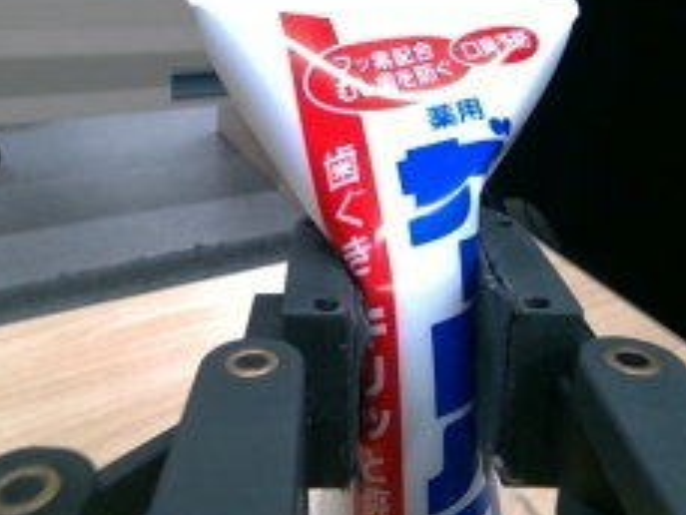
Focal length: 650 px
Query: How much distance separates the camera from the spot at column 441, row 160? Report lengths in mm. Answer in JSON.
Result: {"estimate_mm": 89}
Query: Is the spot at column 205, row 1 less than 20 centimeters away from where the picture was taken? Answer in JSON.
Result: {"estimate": true}
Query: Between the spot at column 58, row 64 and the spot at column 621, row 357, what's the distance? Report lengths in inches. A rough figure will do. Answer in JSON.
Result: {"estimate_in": 53}
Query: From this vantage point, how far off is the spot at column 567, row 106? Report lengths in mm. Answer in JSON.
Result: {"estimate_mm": 1210}
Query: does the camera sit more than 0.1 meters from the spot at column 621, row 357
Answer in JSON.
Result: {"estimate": false}
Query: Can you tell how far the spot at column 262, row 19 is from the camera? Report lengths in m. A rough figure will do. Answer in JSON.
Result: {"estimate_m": 0.09}
